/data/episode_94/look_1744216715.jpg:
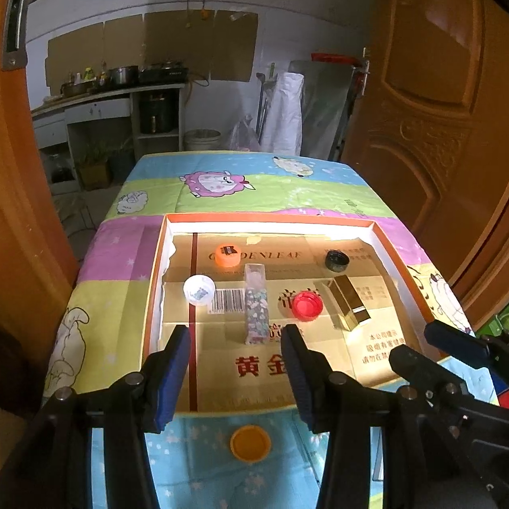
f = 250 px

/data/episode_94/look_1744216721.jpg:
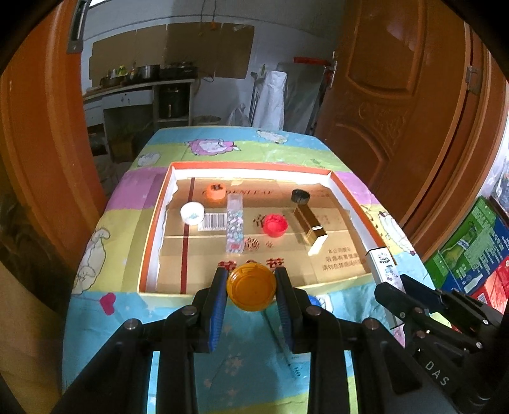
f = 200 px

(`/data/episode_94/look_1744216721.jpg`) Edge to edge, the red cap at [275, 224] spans 35 millimetres.
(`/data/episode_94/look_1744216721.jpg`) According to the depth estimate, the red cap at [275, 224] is 254 millimetres from the camera.
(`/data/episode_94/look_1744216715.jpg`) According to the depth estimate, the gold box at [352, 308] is 231 millimetres from the camera.
